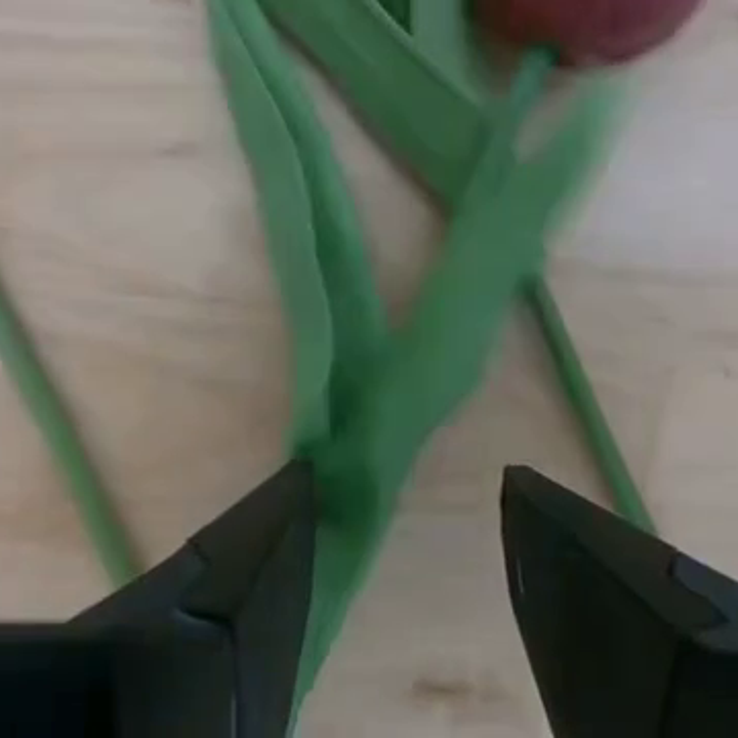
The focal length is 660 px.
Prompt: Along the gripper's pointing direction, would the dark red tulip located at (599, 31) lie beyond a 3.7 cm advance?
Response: no

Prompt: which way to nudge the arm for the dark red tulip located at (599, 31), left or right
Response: right

